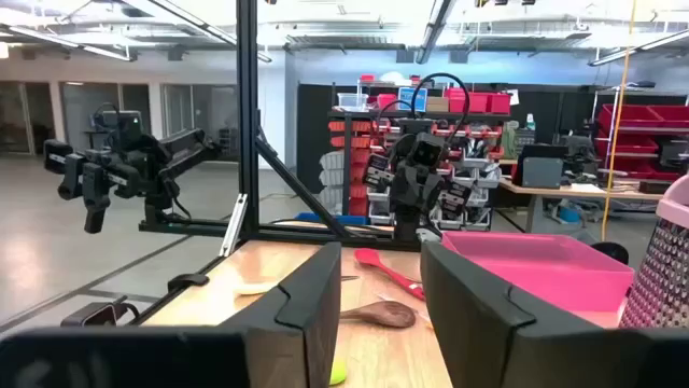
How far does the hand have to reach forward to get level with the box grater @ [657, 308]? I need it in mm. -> Approx. 152 millimetres
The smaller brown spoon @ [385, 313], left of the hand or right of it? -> Right
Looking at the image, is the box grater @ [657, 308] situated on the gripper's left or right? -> Right
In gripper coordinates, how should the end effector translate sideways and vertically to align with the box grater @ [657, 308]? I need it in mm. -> Right 262 millimetres / down 144 millimetres
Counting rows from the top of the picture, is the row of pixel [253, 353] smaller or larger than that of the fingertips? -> Larger
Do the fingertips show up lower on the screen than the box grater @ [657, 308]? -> No
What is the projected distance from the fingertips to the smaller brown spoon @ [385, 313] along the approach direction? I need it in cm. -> Approx. 30.5 centimetres
